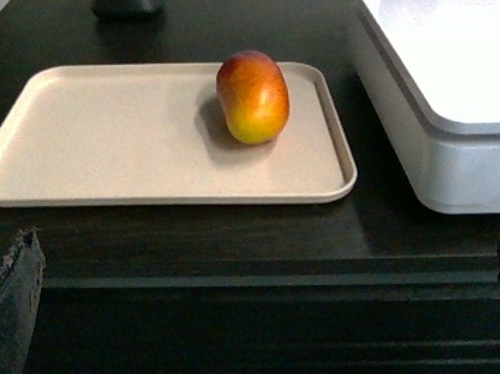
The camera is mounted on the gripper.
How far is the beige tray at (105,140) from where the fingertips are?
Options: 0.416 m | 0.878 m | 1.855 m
0.416 m
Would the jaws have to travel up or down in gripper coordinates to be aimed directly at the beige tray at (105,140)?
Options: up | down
down
